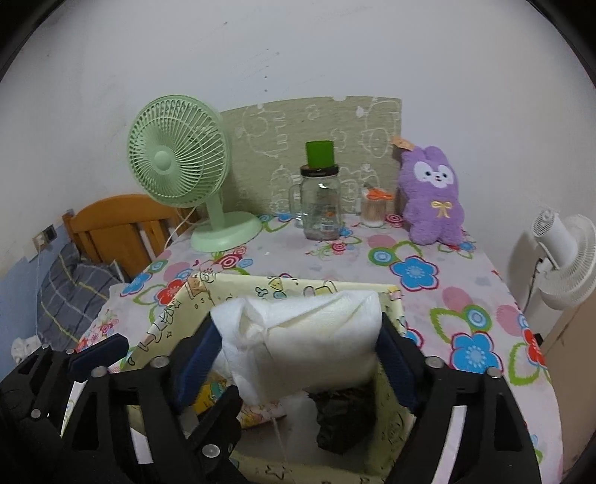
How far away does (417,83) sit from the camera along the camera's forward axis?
0.348 meters

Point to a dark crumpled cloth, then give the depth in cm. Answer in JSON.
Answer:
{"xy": [342, 421], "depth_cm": 12.6}

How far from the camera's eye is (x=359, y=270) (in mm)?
358

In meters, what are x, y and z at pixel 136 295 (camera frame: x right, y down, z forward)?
(-0.301, 0.076, 0.353)

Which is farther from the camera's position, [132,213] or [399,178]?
[132,213]

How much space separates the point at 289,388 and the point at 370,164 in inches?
19.53

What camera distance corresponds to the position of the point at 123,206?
628 millimetres

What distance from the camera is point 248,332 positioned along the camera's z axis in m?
0.100

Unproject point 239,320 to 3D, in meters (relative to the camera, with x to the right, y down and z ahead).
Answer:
(-0.026, 0.030, 0.099)

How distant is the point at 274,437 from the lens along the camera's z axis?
0.155 metres

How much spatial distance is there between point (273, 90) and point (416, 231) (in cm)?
43.4

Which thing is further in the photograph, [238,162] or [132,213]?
[132,213]

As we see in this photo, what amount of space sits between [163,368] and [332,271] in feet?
1.036

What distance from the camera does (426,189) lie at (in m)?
0.377

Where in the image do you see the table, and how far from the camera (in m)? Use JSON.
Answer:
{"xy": [428, 260], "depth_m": 0.354}

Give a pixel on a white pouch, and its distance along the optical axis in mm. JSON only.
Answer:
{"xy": [308, 343], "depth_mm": 101}

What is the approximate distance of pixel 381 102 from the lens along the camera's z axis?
0.396 meters

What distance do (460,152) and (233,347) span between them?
599mm

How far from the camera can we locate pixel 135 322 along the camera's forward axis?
29.1 cm

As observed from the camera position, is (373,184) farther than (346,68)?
Yes
